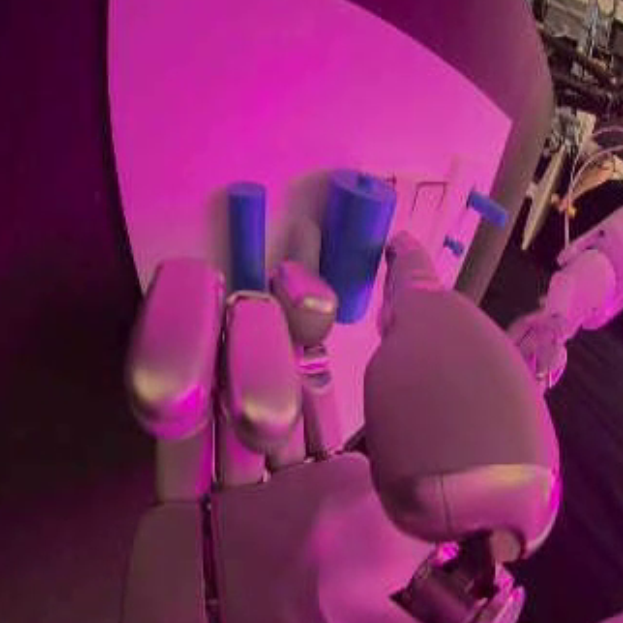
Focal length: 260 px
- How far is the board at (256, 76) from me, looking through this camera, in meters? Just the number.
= 0.080
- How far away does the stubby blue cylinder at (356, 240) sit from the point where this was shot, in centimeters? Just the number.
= 11.1
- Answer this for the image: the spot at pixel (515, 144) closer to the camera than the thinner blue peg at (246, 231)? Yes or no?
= No.
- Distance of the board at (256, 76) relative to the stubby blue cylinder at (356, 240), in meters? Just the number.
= 0.068
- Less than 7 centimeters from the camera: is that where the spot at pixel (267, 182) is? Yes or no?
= No.
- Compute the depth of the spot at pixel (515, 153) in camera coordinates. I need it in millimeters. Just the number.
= 303
